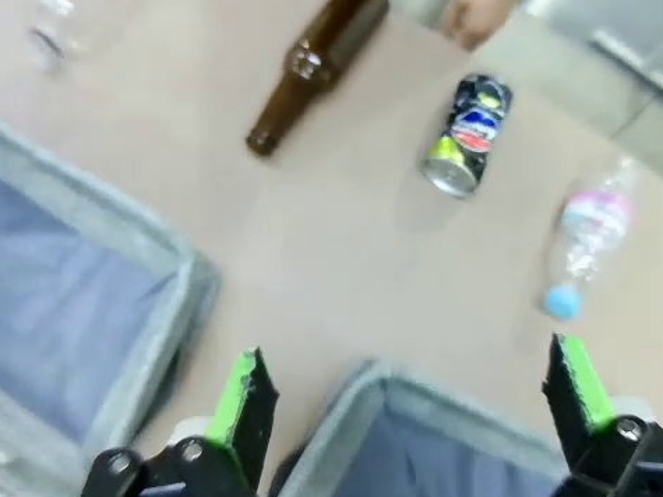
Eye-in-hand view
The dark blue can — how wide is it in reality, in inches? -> 2 in
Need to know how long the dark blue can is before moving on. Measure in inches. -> 4 in
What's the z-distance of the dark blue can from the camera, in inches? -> 17 in
